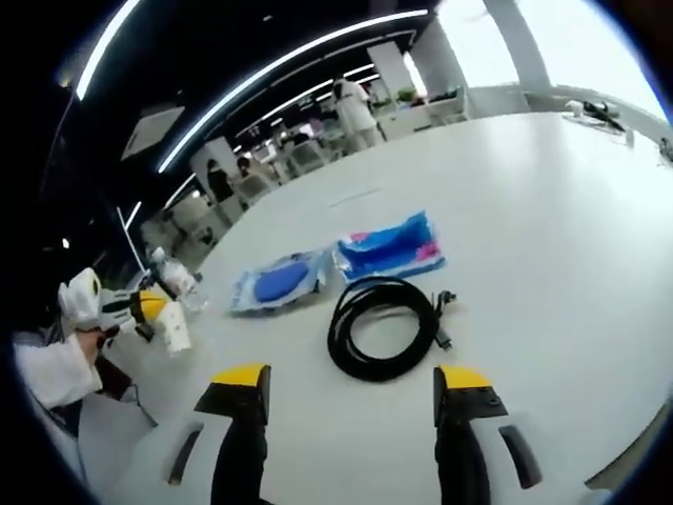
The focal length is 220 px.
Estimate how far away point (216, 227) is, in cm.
383.2
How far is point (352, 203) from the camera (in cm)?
49.6
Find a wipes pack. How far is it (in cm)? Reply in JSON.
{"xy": [401, 251], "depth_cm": 27.9}
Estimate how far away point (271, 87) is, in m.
3.785
